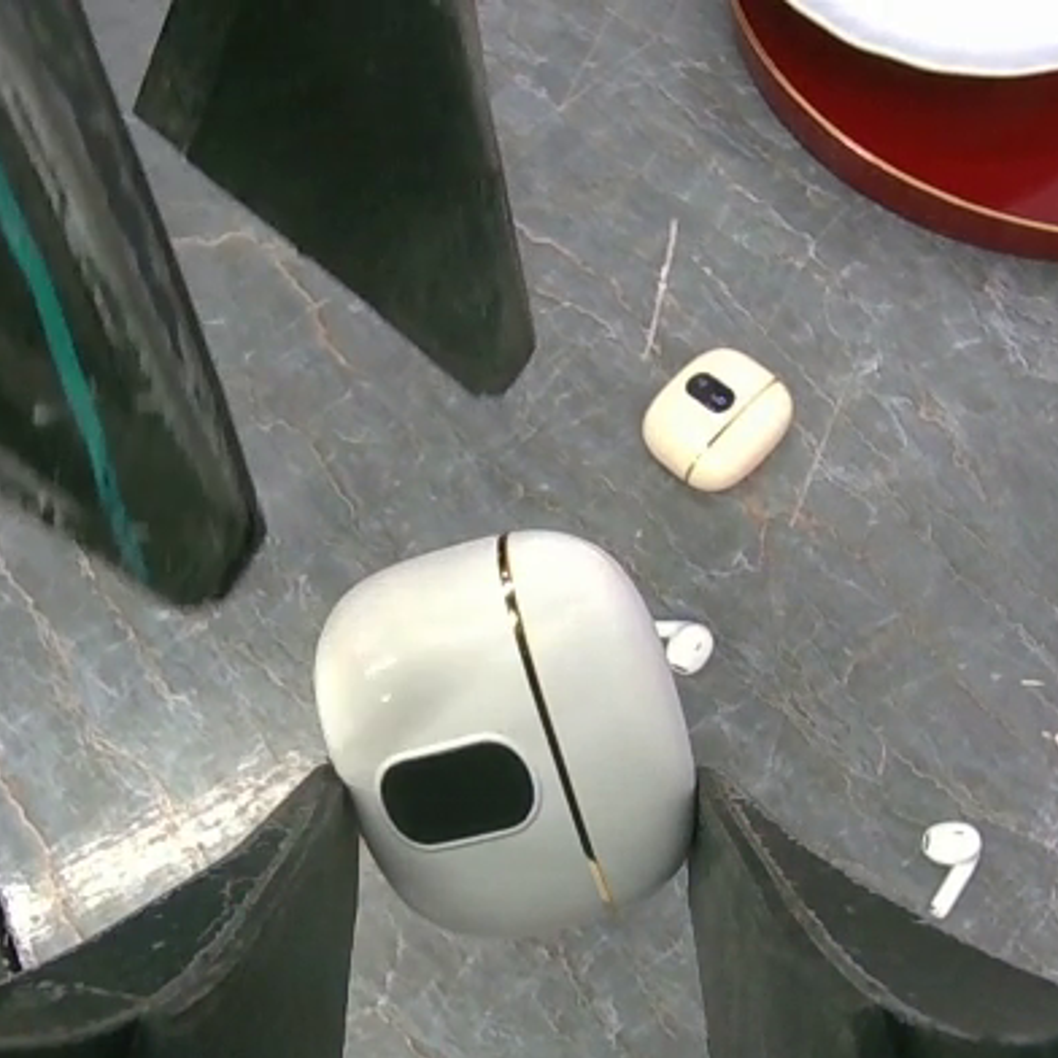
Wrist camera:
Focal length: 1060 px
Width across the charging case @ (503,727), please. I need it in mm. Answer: Somewhere near 42 mm.
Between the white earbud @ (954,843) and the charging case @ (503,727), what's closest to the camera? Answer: The charging case is nearer.
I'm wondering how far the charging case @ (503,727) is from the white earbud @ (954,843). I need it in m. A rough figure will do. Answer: Straight line: 0.27 m.
